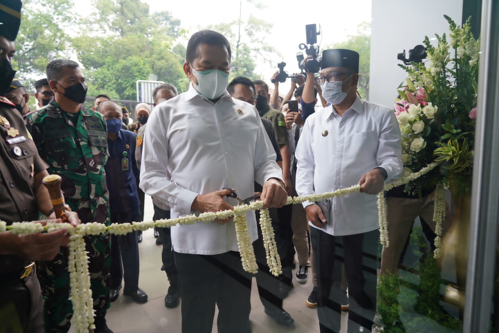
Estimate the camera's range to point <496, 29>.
1.55 metres.

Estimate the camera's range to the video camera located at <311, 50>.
2.39 metres.

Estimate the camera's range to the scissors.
1.84 metres.

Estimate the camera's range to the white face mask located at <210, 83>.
1.82 metres.

